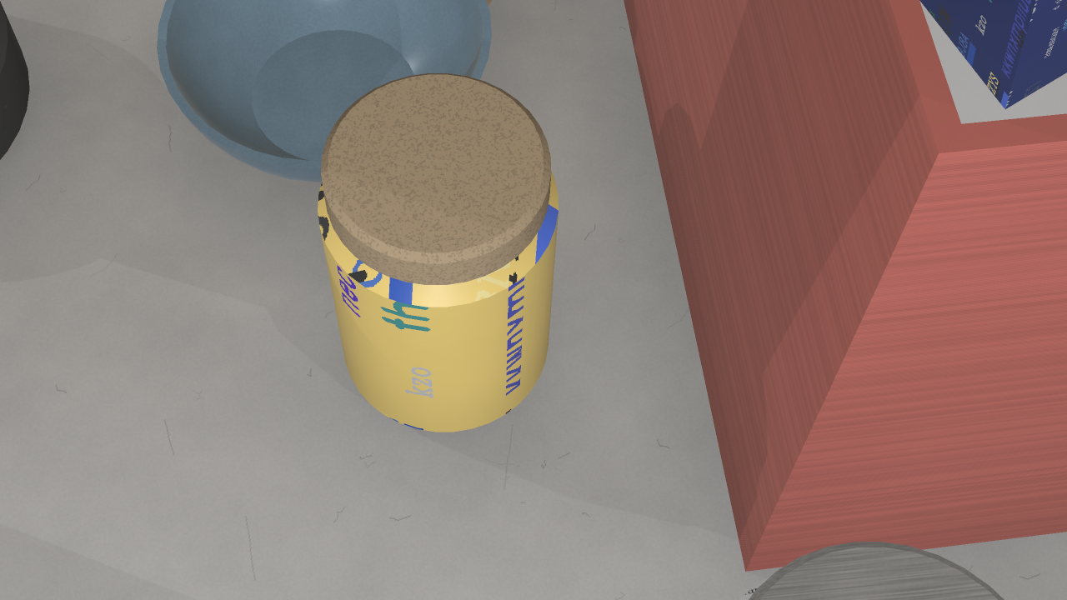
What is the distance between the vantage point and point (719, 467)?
462 mm

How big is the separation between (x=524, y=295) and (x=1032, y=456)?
5.59 inches

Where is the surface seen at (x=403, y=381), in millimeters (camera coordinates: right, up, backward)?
(-38, -24, -432)

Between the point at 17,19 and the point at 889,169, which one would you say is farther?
the point at 17,19

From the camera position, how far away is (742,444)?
43.2 centimetres

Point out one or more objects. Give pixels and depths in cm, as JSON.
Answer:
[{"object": "jar", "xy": [440, 248], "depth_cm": 37.4}]

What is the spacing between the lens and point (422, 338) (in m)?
0.405

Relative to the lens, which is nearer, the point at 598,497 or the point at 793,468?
the point at 793,468

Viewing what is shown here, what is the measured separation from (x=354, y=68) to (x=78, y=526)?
188 millimetres

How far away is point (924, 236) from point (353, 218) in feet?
0.512

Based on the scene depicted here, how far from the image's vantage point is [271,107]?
52.1 centimetres

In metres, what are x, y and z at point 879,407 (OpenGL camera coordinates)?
(0.082, -0.026, -0.349)

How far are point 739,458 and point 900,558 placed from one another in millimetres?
121

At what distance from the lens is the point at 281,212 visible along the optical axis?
50.4 cm

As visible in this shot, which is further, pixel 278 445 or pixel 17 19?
pixel 17 19

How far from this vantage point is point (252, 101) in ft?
1.710

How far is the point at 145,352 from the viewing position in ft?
1.564

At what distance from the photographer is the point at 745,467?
43.1 cm
